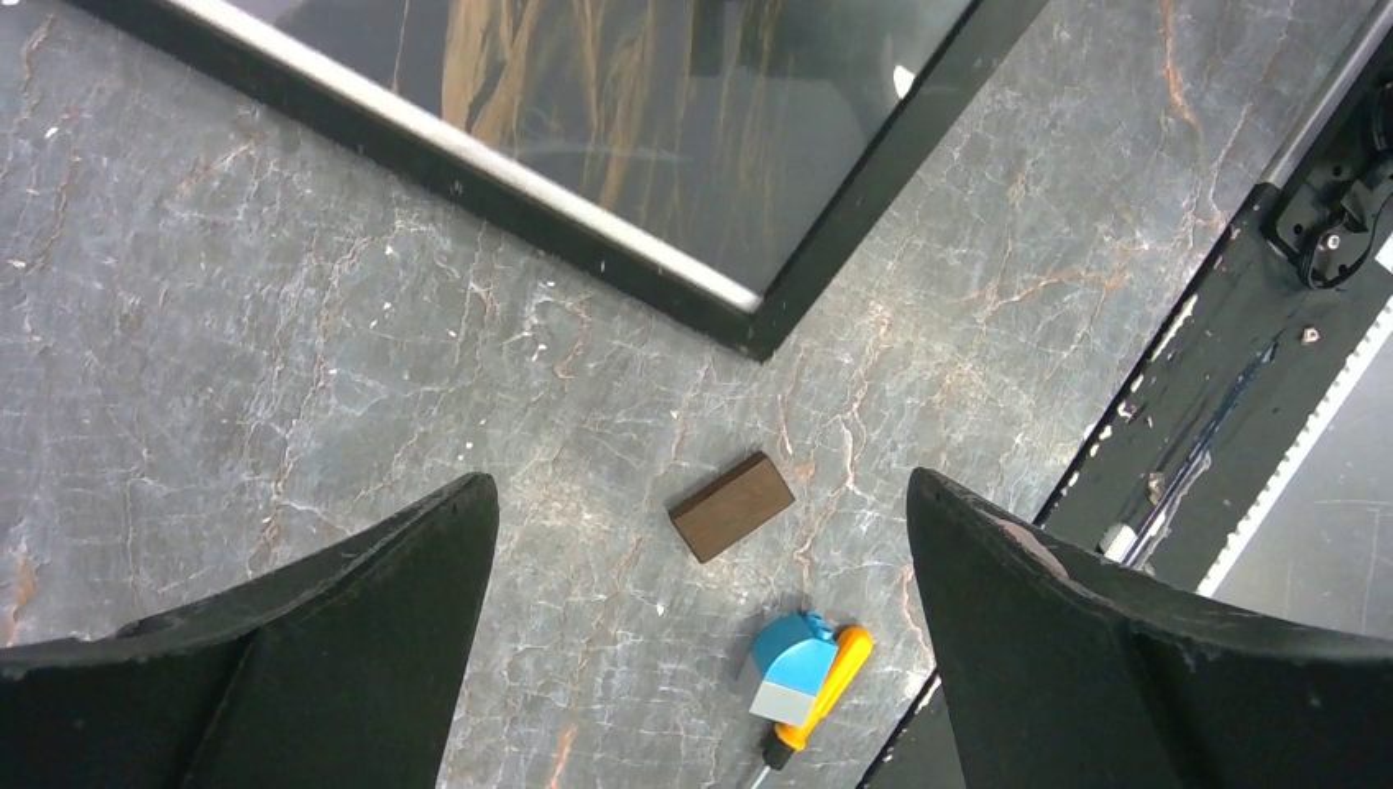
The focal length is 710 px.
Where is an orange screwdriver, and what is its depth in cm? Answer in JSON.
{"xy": [786, 740], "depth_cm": 38.5}
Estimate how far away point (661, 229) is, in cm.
35.3
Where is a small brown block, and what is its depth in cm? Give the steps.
Pixel: (746, 497)
Endpoints: (683, 539), (779, 475)
Size in the image = sqrt((779 - 683)^2 + (539 - 475)^2) = 115 px
Physical size ≈ 5.9 cm
Distance from the camera = focal length * physical size / size in the image = 710 * 5.9 / 115 = 36.4 cm
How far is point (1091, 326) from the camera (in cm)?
40.2
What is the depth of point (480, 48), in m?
0.326
